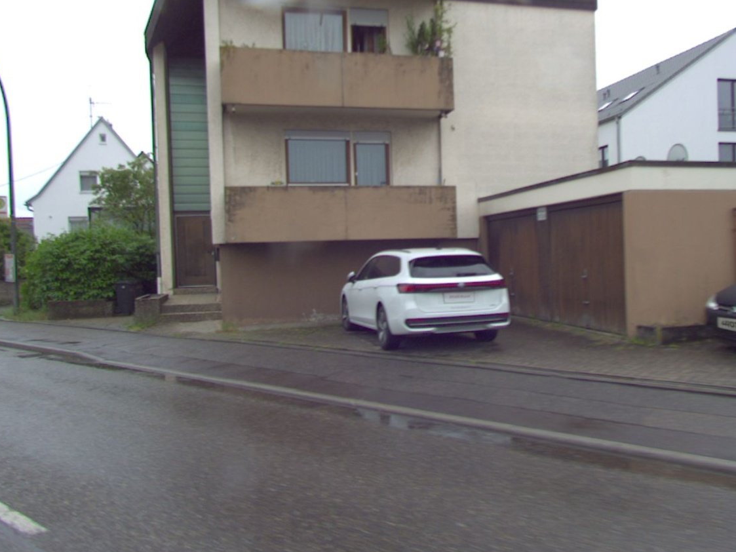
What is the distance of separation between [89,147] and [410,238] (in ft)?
102

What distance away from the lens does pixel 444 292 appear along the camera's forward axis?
355 inches

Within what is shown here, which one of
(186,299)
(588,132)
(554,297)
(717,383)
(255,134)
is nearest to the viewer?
(717,383)

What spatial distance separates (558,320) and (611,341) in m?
2.31

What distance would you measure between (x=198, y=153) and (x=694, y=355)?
15.4 metres

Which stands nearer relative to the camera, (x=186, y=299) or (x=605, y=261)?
(x=605, y=261)

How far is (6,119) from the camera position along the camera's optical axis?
67.7 feet

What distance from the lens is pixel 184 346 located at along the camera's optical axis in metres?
11.9

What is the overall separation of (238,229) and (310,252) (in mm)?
1980

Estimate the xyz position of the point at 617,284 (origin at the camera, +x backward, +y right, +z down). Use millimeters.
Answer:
(-10024, 3866, 124)

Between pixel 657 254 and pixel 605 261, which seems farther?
pixel 605 261

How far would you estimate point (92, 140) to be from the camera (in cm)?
3876

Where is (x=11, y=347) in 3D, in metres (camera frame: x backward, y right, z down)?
(-13.94, -7.41, 1.43)

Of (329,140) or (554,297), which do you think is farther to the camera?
(329,140)

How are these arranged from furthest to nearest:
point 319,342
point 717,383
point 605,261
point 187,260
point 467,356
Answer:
point 187,260 → point 319,342 → point 605,261 → point 467,356 → point 717,383

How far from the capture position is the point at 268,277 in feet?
46.5

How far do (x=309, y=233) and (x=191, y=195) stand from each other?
299 inches

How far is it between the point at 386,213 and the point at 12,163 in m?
13.8

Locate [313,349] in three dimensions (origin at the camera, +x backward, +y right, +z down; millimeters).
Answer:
(-10513, -858, 1146)

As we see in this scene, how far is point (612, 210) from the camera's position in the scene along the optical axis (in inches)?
396

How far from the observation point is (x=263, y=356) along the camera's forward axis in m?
10.3

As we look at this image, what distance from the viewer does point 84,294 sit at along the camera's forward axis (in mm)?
18955

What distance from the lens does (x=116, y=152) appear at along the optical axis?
128 ft
